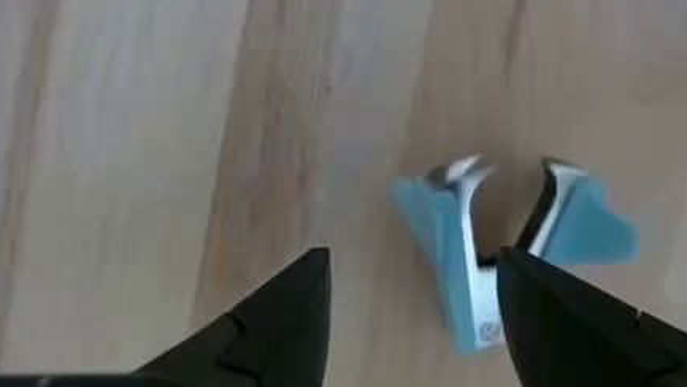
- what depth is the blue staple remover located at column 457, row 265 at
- 122 mm
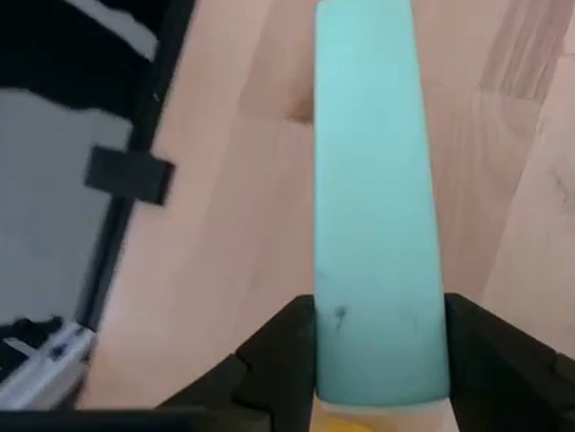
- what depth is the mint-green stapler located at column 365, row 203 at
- 107 mm
